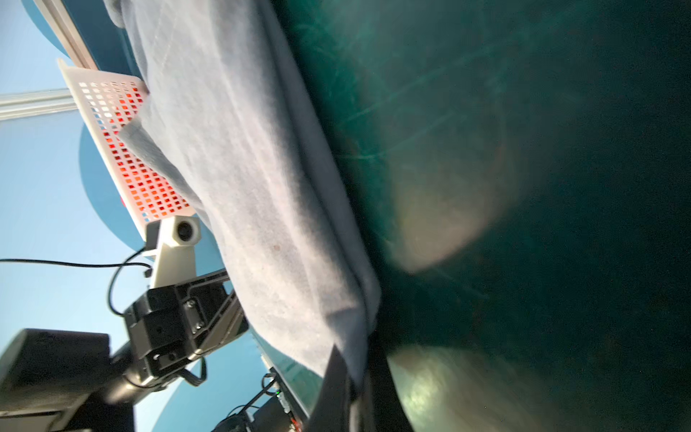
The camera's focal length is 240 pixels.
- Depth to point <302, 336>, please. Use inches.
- 5 inches
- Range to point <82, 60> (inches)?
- 18 inches
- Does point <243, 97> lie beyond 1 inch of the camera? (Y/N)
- Y
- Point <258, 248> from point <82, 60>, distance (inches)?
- 25 inches
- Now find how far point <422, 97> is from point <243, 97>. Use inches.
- 2 inches
